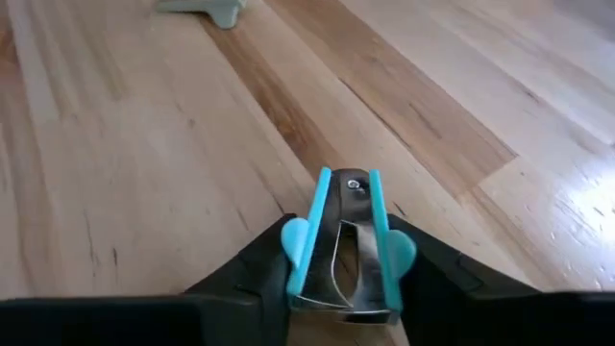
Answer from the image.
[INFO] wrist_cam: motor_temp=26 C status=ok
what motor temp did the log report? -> 26 C
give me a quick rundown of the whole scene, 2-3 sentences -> The camera looks past a black gripper whose light blue-green fingers are closed on a dark, shiny metal piece with an opening in it. Behind it is a wood surface made of light and darker brown planks, with bright glare at the right. Part of a pale grey-green object shows at the top edge.
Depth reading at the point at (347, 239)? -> roughly 9.6cm
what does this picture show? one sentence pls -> A gripper with light blue-green fingers holds a shiny dark metal object over a wooden surface.
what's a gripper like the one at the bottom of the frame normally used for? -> Grasping and holding objects
